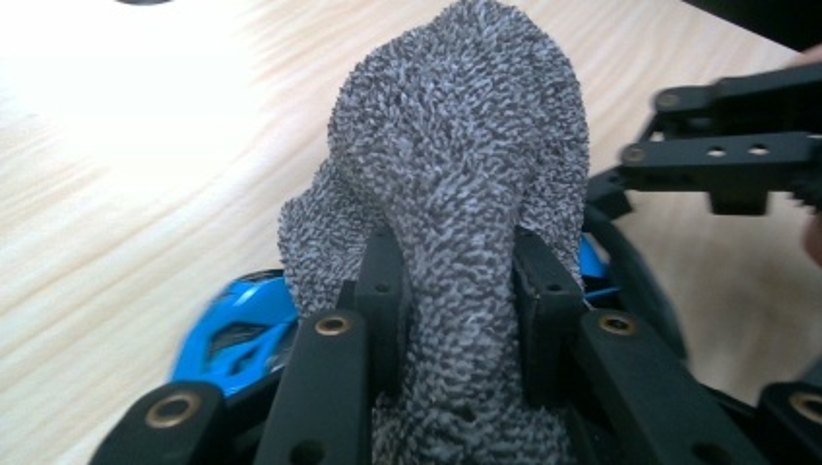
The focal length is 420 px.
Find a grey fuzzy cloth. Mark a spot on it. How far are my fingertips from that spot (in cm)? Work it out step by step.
Where the fingertips would meet: pixel (446, 260), depth ≈ 11.4 cm
Grey fuzzy cloth: pixel (456, 165), depth ≈ 8.6 cm
Ahead = object depth - fingertip depth = 8.6 - 11.4 = -2.8 cm
Right of the fingertips ≈ 0.0 cm
Down from the fingertips ≈ -2.1 cm
Straight-line distance = √(ahead² + right² + down²) = √((-2.8)² + 0.0² + (-2.1)²) = 3.5 cm
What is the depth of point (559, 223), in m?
0.100
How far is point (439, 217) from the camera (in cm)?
8.2
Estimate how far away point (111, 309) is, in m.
0.144
